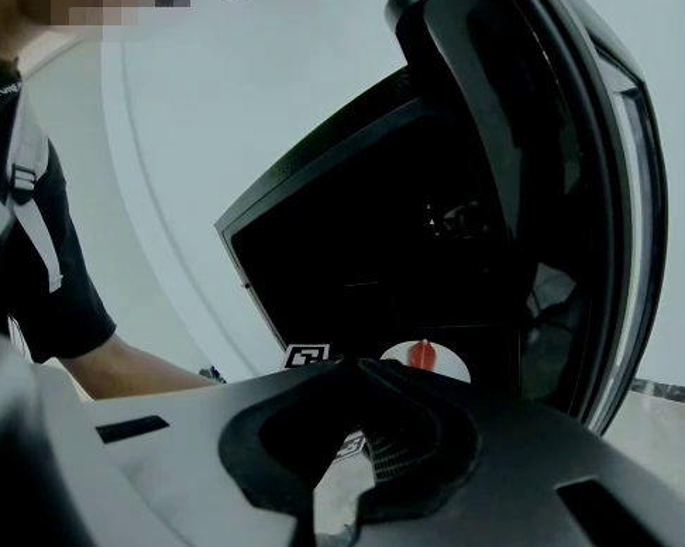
Query: What distance is there between point (265, 140) and point (461, 213) in millimetres?
Result: 746 millimetres
Query: Which is nearer to us in this shot, point (400, 120) or point (251, 193)?
Result: point (400, 120)
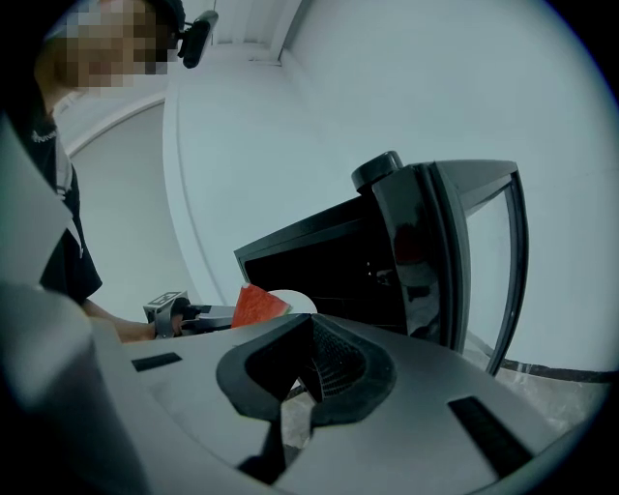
Query: What distance is there between point (409, 123) and point (238, 155) in millimetres?
Result: 849 millimetres
Query: Which is nearer to us in this shot, point (322, 150) or point (297, 298)?
Result: point (297, 298)
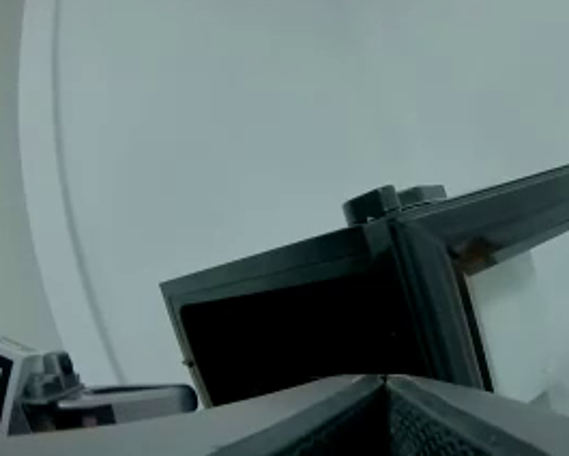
Query: What distance is there between point (237, 235) and point (136, 226) in millimetres?
Result: 246 millimetres
Query: Which is nearer to us in this shot, point (494, 351) or point (213, 272)?
Result: point (494, 351)
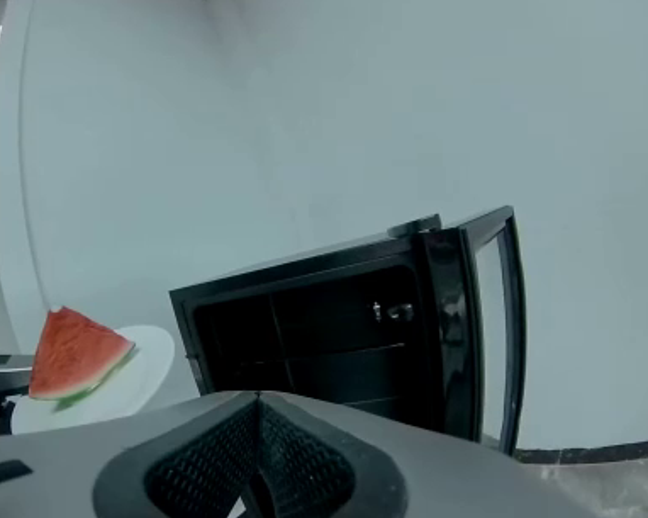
Query: What distance is there between point (309, 60) and point (424, 94) in millimetres?
Result: 484 millimetres
Query: Which is nearer to us in this shot, point (309, 60) or point (67, 354)?
Result: point (67, 354)
